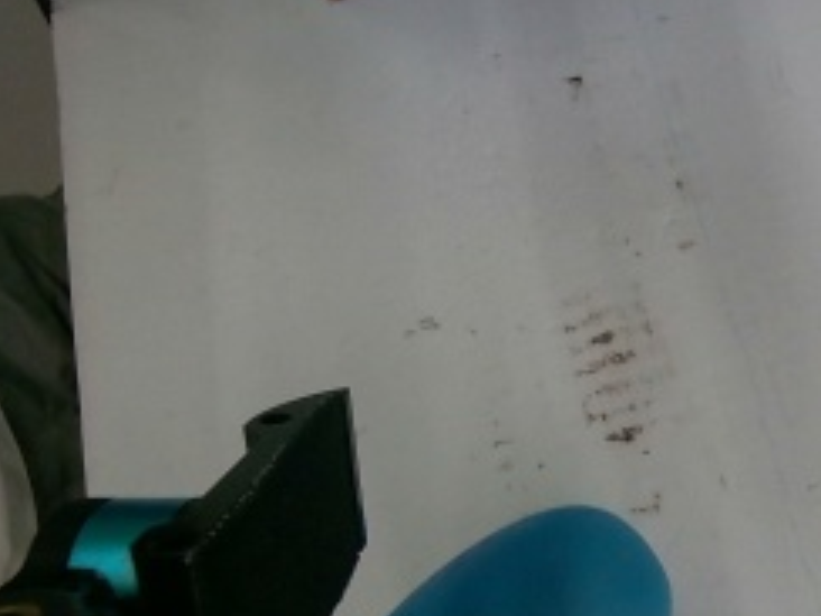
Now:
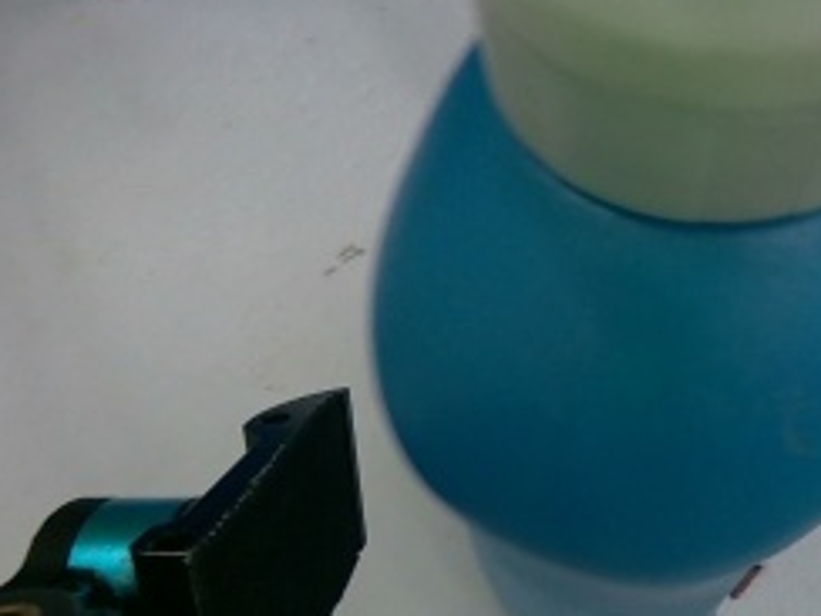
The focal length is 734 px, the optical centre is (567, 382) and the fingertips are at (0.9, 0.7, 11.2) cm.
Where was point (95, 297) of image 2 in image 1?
[245, 284]
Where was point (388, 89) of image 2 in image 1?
[508, 184]
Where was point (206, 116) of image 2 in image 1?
[366, 152]
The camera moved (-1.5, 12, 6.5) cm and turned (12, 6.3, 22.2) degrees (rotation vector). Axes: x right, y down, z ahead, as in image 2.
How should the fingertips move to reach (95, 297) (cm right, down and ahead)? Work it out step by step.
Same point in image 1: (245, 284)
Lens distortion: small
Corrected for the turn = (245, 284) rotated by (-12, -6.3, -22.2) degrees = (157, 588)
Parallax in y = 588 - 297 = 291 px
Pixels from centre = 588 - 382 = 206 px
Depth = (focal length * move down - pixels from centre * move ahead) / parallax = (734 * 12 - 206 * 6.5) / 291 = (8808 - 1339) / 291 = 7469 / 291 = 25.7 cm
Right of the camera: about -16.7 cm
Down from the camera: about -3.0 cm
From the fingertips = (right, down, depth) - fingertips = (-16.7, -3.0, 25.7) - (0.9, 0.7, 11.2) = (-17.6, -3.7, 14.5) cm
Between the fingers? no
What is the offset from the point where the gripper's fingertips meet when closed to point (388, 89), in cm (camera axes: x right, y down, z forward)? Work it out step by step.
Same point in image 1: (508, 184)
Lens distortion: small
Corrected for the turn = (508, 184) rotated by (-12, -6.3, -22.2) degrees = (389, 388)
Parallax in y = 388 - 89 = 299 px
Pixels from centre = 388 - 382 = 6 px
Depth = (focal length * move down - pixels from centre * move ahead) / parallax = (734 * 12 - 6 * 6.5) / 299 = (8808 - 39) / 299 = 8769 / 299 = 29.3 cm
Right of the camera = (x - centre x) * depth / focal length = (388 - 567) * 29.3 / 734 = -7.1 cm
Down from the camera = (y - centre y) * depth / focal length = (89 - 382) * 29.3 / 734 = -11.7 cm
From the fingertips = (right, down, depth) - fingertips = (-7.1, -11.7, 29.3) - (0.9, 0.7, 11.2) = (-8.0, -12.4, 18.1) cm
Between the fingers? no
